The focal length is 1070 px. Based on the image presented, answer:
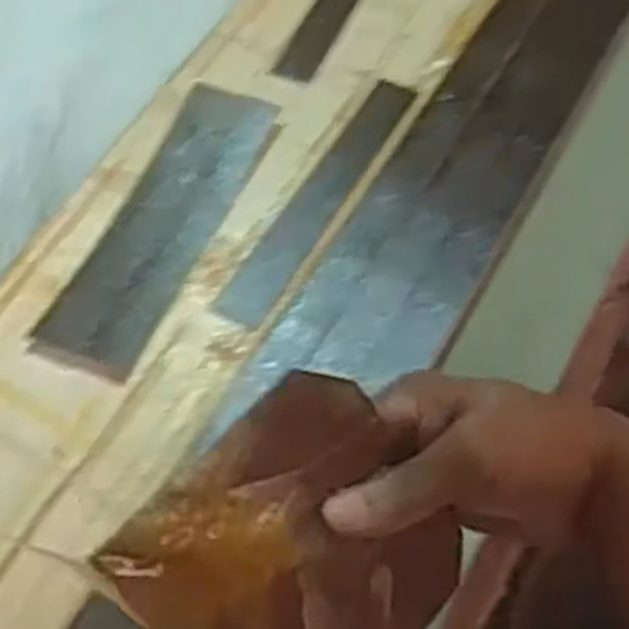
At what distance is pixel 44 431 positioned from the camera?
2.377 feet

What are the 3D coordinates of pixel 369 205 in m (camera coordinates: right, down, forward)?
(0.042, -0.083, 0.808)

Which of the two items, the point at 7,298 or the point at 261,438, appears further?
the point at 7,298

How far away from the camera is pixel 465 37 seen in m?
0.915

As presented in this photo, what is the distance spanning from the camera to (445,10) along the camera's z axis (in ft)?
3.048

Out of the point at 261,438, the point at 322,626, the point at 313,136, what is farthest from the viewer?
the point at 313,136

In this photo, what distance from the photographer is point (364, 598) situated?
48.2 centimetres

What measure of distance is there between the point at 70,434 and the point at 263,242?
7.85 inches

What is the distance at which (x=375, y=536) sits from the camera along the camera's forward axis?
0.455m

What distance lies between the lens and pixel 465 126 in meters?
0.843

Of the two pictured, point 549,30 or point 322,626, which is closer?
point 322,626

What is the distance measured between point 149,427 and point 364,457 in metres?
0.299

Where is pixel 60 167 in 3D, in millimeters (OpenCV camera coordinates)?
(-211, -122, 883)

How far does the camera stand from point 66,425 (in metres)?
0.728

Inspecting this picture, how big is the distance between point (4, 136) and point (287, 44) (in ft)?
0.829

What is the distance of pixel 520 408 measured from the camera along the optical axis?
451 mm

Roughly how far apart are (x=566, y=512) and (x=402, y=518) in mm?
70

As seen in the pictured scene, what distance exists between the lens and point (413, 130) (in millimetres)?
847

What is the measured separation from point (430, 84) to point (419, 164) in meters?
0.094

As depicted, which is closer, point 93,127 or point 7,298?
point 7,298

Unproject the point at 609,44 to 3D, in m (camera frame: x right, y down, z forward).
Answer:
(0.251, -0.230, 0.898)

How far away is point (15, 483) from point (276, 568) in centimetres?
31.3

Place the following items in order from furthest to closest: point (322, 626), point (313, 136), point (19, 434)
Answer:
point (313, 136), point (19, 434), point (322, 626)
